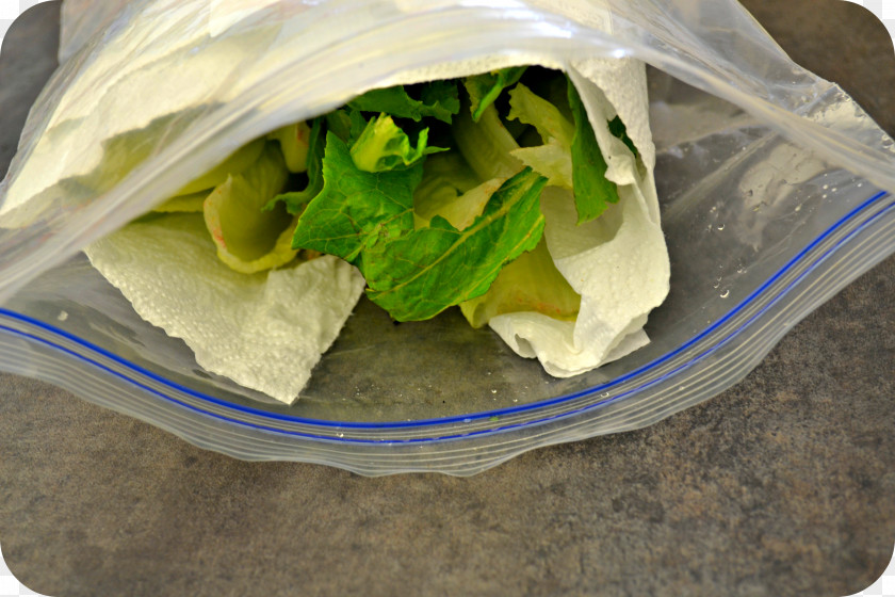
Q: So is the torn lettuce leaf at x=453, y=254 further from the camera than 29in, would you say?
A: Nope.
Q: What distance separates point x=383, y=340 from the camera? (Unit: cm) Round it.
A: Approximately 40cm.
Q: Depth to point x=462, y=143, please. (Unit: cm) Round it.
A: I'd say 39cm.
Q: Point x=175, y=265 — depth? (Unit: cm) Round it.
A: Around 38cm.
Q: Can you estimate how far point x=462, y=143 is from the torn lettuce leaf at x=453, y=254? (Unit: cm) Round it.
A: Around 4cm.
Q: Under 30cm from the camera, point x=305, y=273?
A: Nope.
